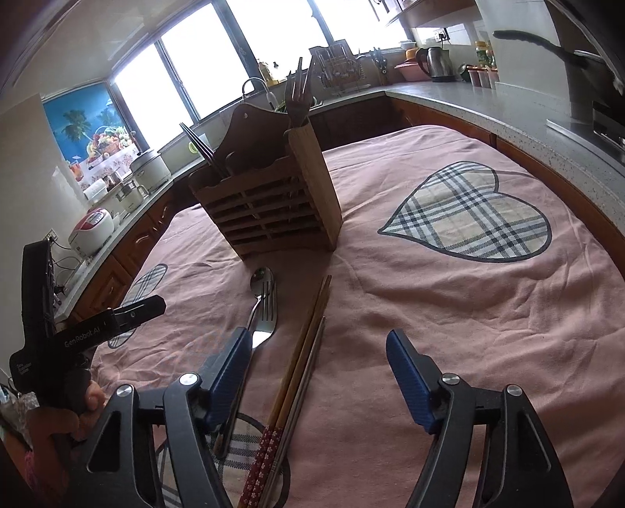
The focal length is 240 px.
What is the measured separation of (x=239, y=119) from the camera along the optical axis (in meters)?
0.238

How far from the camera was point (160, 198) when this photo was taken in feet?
4.048

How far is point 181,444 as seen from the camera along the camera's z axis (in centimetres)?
4.3

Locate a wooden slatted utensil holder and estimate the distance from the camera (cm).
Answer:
(270, 199), 24.2 cm

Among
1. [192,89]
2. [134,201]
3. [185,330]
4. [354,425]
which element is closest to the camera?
[354,425]

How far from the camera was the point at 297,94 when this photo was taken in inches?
7.75

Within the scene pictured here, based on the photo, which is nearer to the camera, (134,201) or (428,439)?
(428,439)

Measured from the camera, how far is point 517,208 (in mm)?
193

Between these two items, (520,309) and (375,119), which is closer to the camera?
(520,309)

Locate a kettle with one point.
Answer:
(436, 63)

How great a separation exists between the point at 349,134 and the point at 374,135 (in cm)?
14.0

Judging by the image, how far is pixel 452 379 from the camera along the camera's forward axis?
70mm

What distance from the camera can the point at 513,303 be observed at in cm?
13.8

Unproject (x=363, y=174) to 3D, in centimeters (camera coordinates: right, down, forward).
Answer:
(7.6, -15.6, 37.5)

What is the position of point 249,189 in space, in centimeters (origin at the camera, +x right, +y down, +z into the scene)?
(-7.1, -8.2, 23.6)

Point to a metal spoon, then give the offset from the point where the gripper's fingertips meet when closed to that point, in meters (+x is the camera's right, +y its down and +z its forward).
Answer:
(263, 279), offset (-0.061, -0.023, 0.133)

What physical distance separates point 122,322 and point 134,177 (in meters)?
1.814

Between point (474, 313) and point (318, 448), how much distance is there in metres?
0.147

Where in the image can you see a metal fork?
[266,309]

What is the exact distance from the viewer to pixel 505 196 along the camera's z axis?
8.32 inches

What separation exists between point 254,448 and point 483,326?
0.629ft
